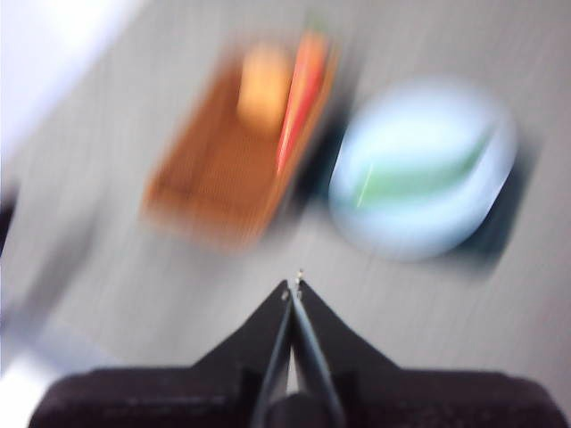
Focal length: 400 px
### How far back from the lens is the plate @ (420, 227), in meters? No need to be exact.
0.48 meters

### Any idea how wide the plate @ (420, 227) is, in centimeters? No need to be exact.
22 centimeters

